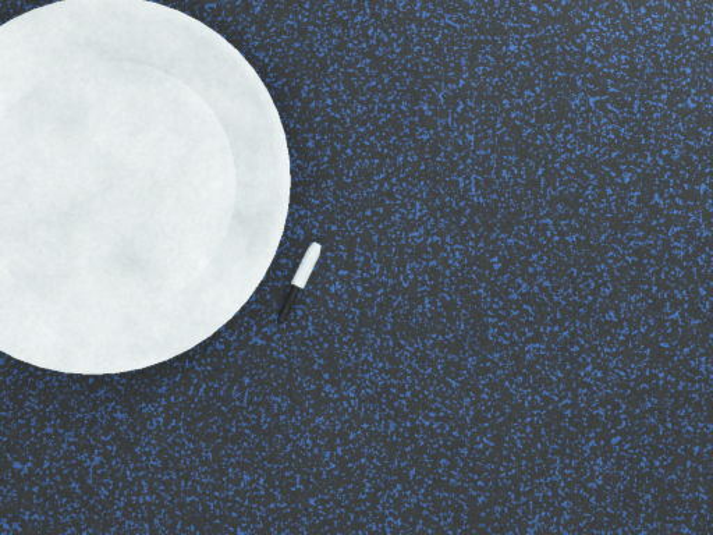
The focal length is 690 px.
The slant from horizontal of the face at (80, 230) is 0°.
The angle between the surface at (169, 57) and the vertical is 66°.
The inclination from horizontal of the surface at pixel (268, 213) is 26°.
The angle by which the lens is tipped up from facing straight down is 5°.
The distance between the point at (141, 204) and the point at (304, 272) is 13 centimeters.
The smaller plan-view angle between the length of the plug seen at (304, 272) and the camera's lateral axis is 65°.
